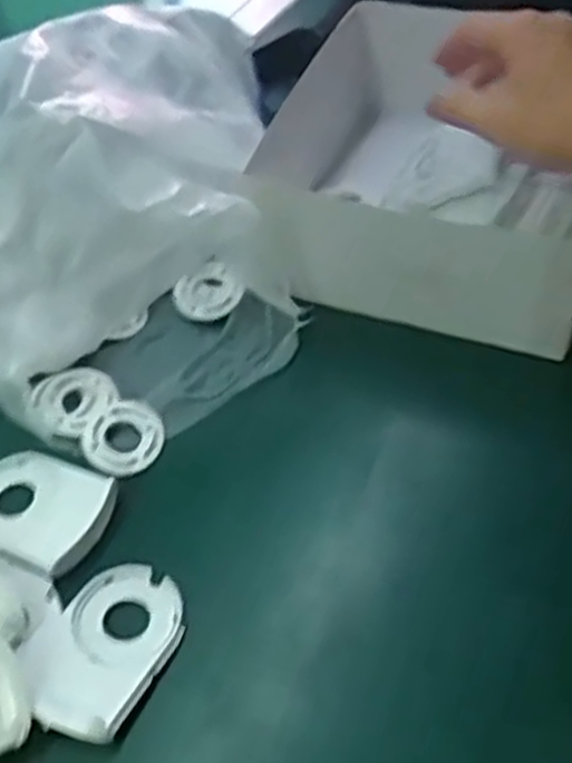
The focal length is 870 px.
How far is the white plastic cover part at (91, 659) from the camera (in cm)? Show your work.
Edges: (150, 566), (40, 725)
Real size ≈ 9.2 cm
Size in pixels = √((150 - 40)² + (725 - 566)²) = 193 px
Depth = focal length · real size / size in pixels = 870 · 9.2 / 193 = 41.5 cm
